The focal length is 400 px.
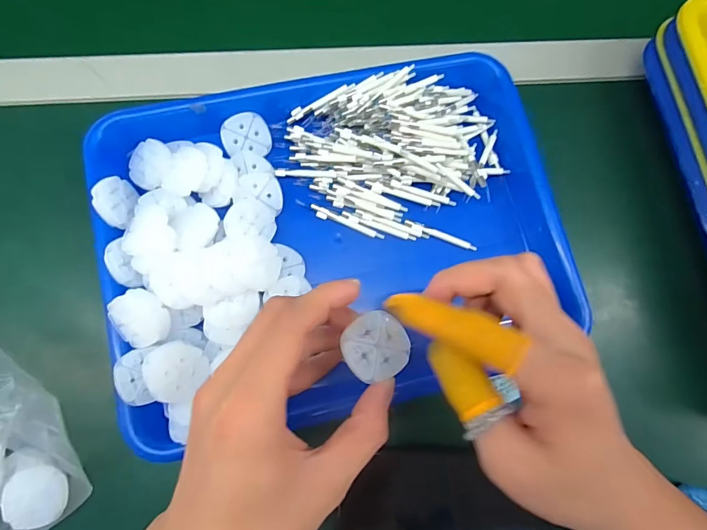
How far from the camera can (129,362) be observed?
0.25m

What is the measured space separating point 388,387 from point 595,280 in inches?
8.95

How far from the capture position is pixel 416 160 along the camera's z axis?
0.983 ft

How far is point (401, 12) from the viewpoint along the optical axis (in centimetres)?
79.6

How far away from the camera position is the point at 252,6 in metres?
0.76

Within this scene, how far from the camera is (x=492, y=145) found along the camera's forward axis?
330mm

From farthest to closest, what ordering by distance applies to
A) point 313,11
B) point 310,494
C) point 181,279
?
point 313,11 > point 181,279 > point 310,494

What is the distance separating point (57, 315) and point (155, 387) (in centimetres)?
11.9

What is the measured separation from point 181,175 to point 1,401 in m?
0.19

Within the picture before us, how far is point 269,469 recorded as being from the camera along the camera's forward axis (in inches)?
6.74

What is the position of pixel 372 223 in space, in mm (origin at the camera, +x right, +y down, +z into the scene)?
(15, -32, 311)

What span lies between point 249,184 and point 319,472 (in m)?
0.20

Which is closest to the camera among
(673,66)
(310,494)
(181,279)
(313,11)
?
(310,494)

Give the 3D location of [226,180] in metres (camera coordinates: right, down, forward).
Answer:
(-0.090, -0.061, 0.288)

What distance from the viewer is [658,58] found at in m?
0.33

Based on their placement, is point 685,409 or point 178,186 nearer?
point 178,186

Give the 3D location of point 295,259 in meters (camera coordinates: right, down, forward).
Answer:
(-0.043, -0.004, 0.295)

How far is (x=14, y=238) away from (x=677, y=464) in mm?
534

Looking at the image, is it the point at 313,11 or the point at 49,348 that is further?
the point at 313,11

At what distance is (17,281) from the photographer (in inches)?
11.32

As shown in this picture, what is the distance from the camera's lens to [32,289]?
0.29 meters

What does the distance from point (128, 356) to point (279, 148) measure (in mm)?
182

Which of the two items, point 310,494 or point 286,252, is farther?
point 286,252
